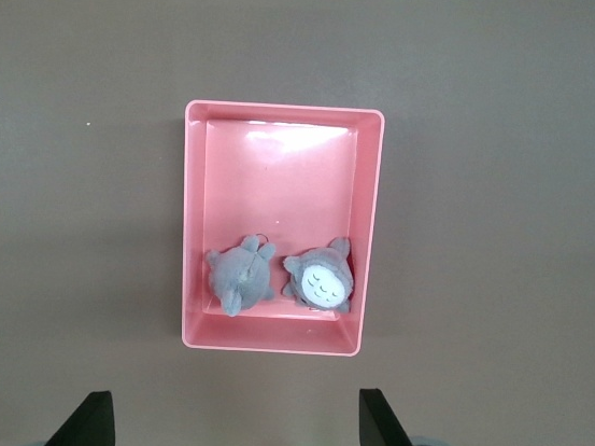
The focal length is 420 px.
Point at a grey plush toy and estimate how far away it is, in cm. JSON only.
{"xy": [241, 275], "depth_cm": 57.1}
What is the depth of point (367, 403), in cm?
13.8
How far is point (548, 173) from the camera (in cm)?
60.0
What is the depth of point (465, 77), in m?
0.574
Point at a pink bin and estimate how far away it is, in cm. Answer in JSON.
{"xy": [286, 173], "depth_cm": 60.8}
